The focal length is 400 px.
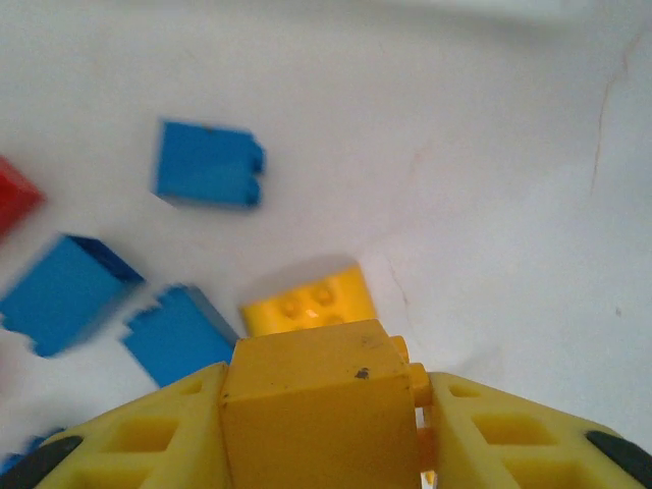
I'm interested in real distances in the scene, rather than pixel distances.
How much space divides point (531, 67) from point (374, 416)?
0.727ft

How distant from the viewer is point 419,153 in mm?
211

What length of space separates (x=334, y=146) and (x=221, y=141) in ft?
0.202

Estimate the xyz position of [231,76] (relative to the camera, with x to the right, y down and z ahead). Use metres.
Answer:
(-0.048, -0.084, 0.201)

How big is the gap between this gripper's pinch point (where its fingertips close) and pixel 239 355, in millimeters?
24

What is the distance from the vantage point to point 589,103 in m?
0.225

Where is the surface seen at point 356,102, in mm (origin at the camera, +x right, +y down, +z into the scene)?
(15, -74, 208)

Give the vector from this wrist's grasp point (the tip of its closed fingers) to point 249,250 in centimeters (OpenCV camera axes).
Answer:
(-4.0, -3.2, 10.4)

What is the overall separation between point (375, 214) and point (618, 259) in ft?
0.466

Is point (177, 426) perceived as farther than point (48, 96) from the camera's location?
No

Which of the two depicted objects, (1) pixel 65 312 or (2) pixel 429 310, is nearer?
(1) pixel 65 312

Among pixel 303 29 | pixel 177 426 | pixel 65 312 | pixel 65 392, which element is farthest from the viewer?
pixel 303 29

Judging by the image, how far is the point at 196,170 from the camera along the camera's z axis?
16.6cm

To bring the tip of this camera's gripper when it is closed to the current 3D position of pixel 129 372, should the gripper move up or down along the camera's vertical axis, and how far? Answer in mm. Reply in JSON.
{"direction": "down", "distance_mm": 26}

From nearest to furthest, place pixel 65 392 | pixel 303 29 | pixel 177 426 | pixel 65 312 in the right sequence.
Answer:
pixel 177 426 → pixel 65 312 → pixel 65 392 → pixel 303 29

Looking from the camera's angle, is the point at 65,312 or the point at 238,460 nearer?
the point at 238,460

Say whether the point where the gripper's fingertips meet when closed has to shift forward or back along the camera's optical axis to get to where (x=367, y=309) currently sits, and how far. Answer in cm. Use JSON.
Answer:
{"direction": "forward", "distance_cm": 9.8}

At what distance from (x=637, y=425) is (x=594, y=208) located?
0.122 m

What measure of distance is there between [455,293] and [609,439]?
15.0 cm

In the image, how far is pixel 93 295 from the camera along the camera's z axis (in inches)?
6.22

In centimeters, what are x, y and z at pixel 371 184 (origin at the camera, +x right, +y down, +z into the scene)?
(2.3, -3.0, 20.7)

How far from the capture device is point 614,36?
230mm

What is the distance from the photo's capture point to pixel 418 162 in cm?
21.1

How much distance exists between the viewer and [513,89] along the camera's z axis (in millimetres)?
220

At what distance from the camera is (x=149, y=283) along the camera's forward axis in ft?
0.625

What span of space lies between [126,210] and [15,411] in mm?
103

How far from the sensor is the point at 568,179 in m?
0.221
